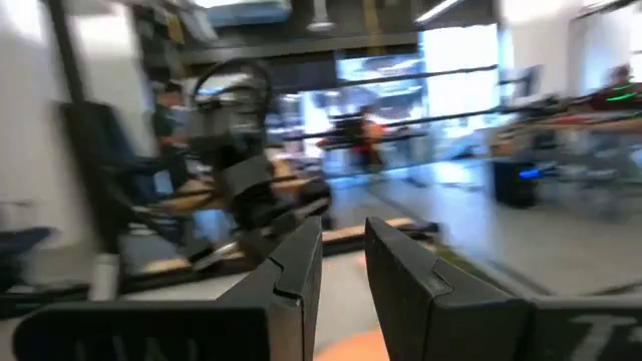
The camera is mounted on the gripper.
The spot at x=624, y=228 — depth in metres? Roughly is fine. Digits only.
2.4
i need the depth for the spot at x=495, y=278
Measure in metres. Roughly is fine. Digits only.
0.6
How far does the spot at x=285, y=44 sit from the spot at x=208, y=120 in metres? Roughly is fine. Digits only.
4.1
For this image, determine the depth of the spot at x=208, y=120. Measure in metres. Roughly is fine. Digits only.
0.4
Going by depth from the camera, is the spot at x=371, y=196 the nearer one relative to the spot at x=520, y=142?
No.
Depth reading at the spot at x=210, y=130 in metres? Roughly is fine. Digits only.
0.4
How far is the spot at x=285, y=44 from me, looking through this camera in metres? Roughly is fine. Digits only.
4.1
